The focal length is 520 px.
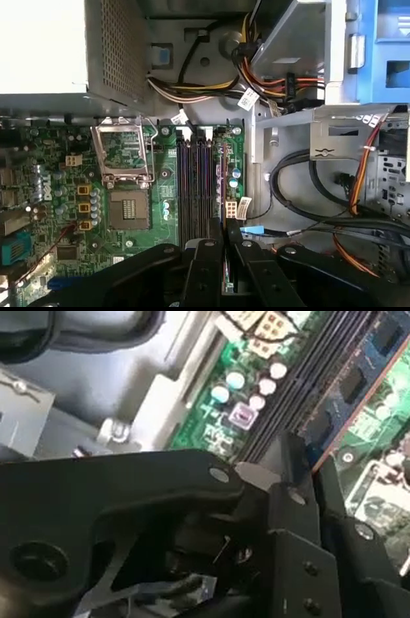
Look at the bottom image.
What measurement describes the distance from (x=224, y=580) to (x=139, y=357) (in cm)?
17.4

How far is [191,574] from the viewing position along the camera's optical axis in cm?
10.9

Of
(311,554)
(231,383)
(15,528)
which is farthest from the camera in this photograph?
(231,383)

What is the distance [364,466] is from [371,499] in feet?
0.065

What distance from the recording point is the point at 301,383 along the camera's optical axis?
23.5 cm

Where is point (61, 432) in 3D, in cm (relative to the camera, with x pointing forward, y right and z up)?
(25.8, -6.7, 1.5)

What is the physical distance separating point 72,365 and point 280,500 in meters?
0.179

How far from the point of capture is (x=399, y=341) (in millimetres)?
134

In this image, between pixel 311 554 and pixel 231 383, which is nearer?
pixel 311 554

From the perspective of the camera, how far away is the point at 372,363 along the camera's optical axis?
141mm

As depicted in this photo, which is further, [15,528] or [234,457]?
[234,457]

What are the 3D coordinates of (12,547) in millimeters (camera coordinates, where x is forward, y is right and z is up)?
(72, -25, -11)

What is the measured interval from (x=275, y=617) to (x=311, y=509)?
50mm

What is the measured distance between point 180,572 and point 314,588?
0.108 feet

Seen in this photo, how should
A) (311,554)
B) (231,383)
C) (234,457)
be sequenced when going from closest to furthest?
(311,554) < (231,383) < (234,457)

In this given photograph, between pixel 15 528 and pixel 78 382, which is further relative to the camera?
pixel 78 382

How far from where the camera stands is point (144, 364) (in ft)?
0.861

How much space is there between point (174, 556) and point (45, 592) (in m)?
0.042

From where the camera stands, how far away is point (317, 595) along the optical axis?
83mm

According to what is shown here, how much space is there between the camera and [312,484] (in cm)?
13.4

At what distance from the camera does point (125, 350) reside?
0.261 m

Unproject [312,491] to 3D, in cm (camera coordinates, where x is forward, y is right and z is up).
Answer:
(13.0, 2.7, -0.7)

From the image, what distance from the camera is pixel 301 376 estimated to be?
0.765 ft
